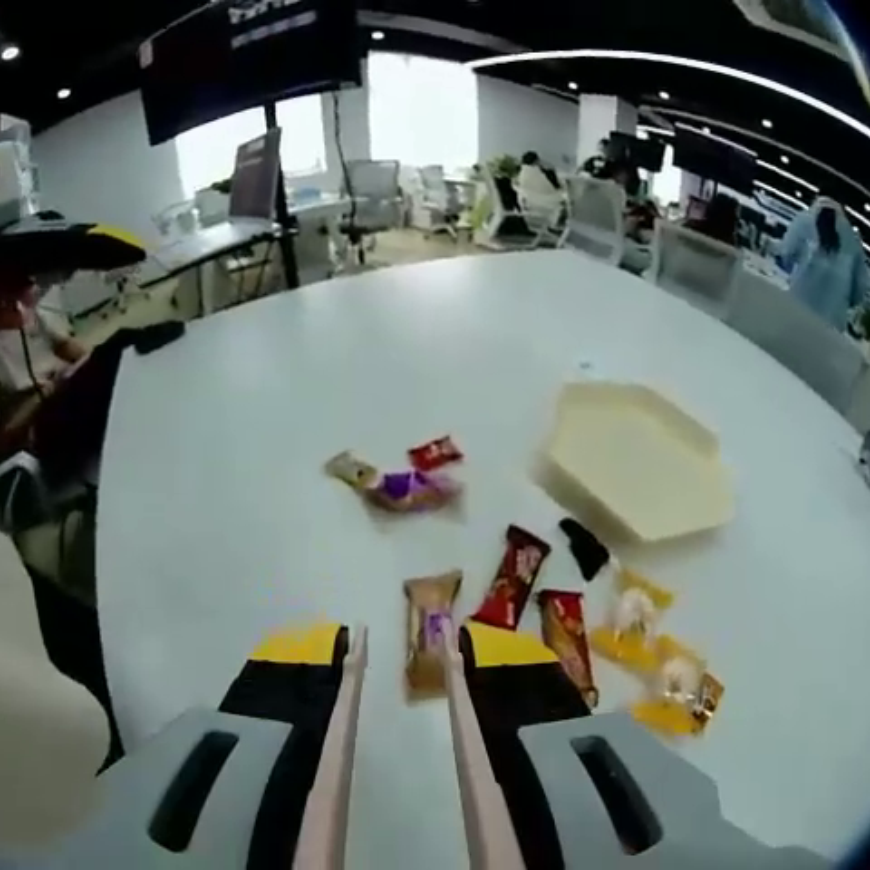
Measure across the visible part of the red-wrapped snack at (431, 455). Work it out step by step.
Real size ≈ 4.0 cm
Edges: (412, 462), (455, 447)
Size in pixels = √((455 - 412)² + (462 - 447)²) = 46 px
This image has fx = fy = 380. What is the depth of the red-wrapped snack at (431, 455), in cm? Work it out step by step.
Distance from the camera = focal length · real size / size in pixels = 380 · 4.0 / 46 = 33.0 cm
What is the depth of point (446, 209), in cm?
388.5
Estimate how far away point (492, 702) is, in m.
0.07
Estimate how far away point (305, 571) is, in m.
0.26
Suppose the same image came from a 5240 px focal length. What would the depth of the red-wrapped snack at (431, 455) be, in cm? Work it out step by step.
Distance from the camera = focal length · real size / size in pixels = 5240 · 4.0 / 46 = 455.7 cm
